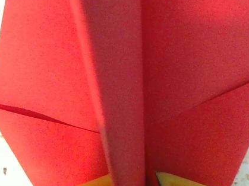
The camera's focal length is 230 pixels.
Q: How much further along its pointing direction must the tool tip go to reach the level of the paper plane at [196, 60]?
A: 1.3 centimeters
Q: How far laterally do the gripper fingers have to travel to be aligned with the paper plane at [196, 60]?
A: 2.0 centimeters to the right
